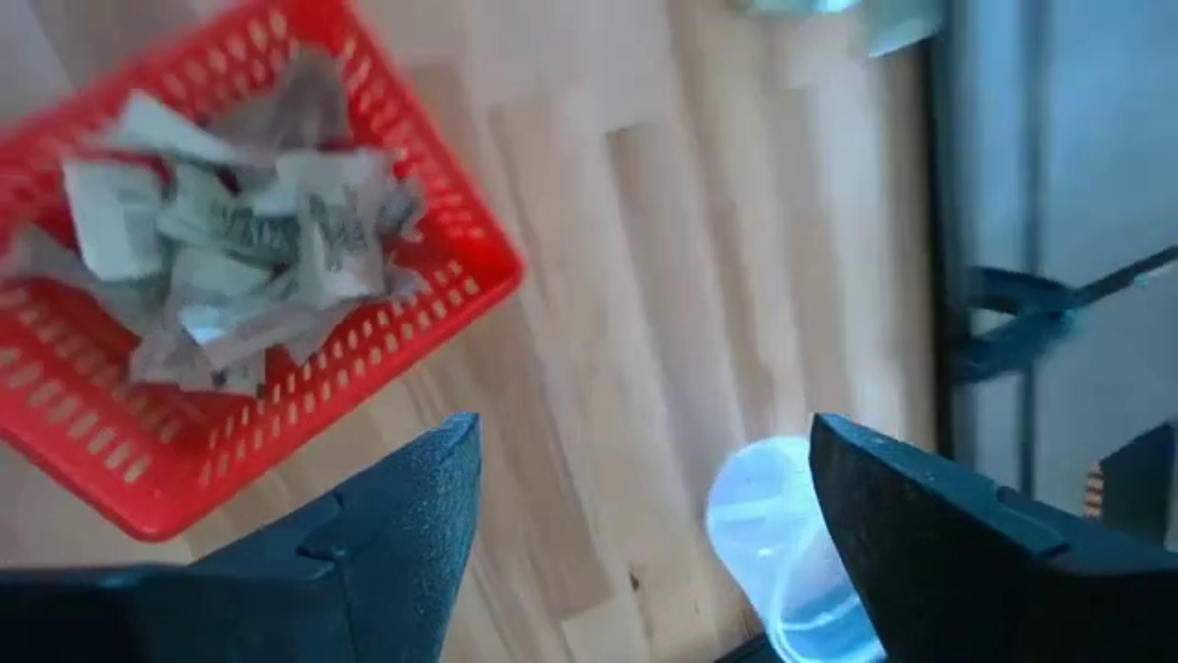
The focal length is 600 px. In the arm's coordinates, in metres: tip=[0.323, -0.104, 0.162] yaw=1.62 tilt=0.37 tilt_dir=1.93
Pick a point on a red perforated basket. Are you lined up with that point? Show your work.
Red perforated basket: pixel (416, 308)
Spot straight below the gripper: (489, 285)
Offset right in the picture ≈ -0.033 m
Offset up in the picture ≈ -0.001 m
Picture right, in the arm's axes = (cos(yaw), sin(yaw)) = (cos(1.62), sin(1.62)) = (-0.049, 0.999)
Picture up, in the arm's axes = (-sin(yaw), cos(yaw)) = (-0.999, -0.049)
Move = offset right × picture right + offset up × picture up = -0.033 × (-0.049, 0.999) + (-0.001) × (-0.999, -0.049) = (0.003, -0.033) m
Goal = tip + move = (0.323, -0.104) + (0.003, -0.033) = (0.326, -0.137) m
Distance to move = √(0.003² + (-0.033)²) = 0.033 m
Lined up (within 0.02 m)? 0.033 ≥ 0.02, so no
